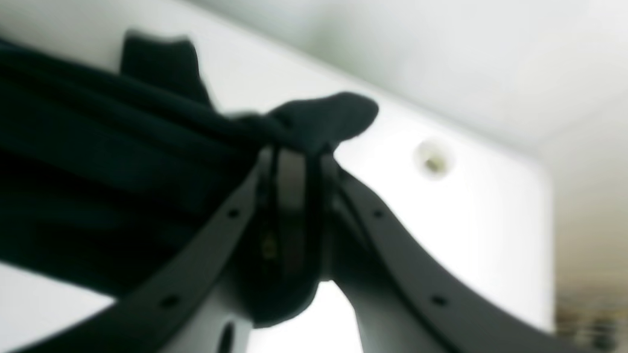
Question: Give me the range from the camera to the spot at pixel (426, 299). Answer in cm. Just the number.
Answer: 5.6

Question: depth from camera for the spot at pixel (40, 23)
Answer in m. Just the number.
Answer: 0.394

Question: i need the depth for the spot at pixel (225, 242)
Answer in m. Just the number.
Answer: 0.074

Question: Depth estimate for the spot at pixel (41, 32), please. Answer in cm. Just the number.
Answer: 39.3

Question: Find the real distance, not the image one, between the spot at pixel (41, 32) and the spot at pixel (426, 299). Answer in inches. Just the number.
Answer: 20.6

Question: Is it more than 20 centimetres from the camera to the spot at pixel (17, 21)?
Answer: Yes

